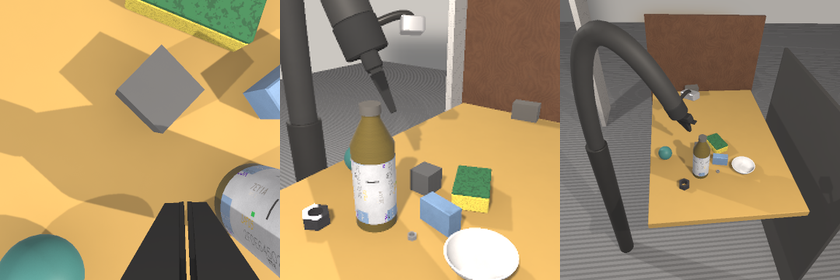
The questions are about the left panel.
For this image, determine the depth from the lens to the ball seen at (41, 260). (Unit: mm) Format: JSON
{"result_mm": 216}
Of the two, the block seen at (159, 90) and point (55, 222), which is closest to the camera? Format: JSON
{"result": "block seen at (159, 90)"}
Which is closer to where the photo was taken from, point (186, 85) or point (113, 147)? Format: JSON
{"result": "point (186, 85)"}
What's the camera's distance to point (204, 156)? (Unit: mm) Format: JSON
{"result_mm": 274}
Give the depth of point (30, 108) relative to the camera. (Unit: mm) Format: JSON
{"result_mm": 258}
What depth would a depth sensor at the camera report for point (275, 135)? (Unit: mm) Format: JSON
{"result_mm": 280}
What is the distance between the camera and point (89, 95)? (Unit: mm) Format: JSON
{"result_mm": 262}
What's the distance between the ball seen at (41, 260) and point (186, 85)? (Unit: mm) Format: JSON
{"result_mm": 143}
